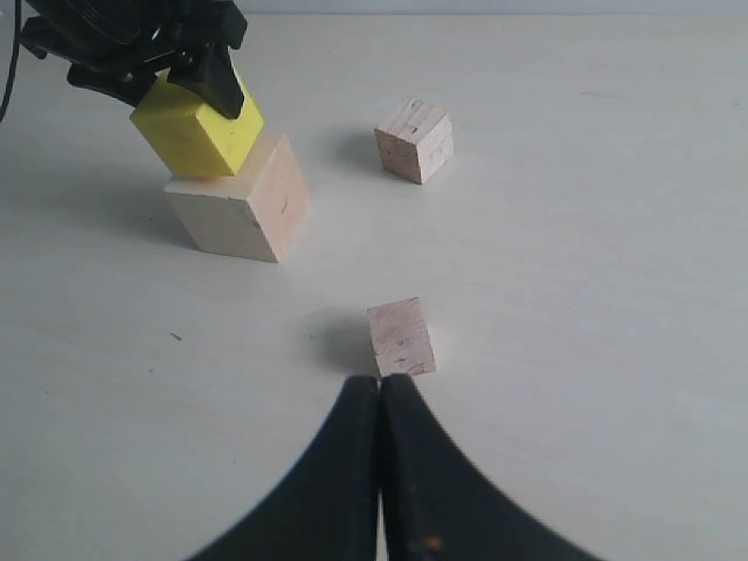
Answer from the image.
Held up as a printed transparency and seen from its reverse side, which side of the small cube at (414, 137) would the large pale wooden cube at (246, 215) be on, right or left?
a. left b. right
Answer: b
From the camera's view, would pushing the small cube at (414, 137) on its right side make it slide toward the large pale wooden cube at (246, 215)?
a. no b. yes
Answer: b
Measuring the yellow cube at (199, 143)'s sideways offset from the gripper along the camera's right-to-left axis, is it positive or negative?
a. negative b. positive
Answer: b
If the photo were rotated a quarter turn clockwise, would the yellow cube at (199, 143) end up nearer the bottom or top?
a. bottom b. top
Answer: b
